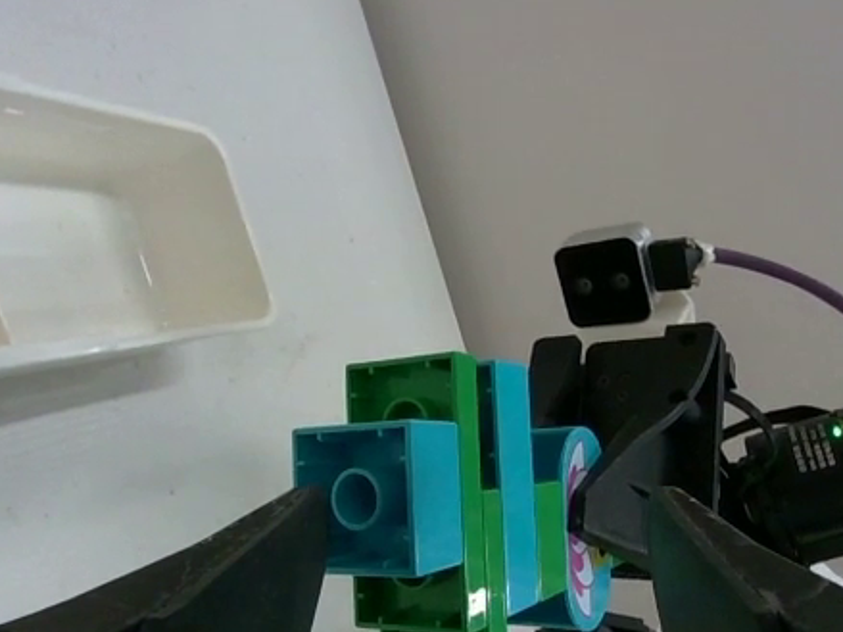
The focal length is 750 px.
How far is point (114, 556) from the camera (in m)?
0.320
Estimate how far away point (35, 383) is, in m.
0.305
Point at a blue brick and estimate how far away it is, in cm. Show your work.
Position in the image: (388, 475)
Edge pixels: (375, 423), (381, 574)
Size in pixels = sqrt((381 - 375)^2 + (574 - 423)^2) = 151 px
Real size: about 3.1 cm
Distance = focal length * real size / size in pixels = 750 * 3.1 / 151 = 15.4 cm
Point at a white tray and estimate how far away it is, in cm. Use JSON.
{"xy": [75, 225], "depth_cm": 34.0}
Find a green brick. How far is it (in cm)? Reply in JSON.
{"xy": [409, 388], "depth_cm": 17.3}
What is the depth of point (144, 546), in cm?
33.7
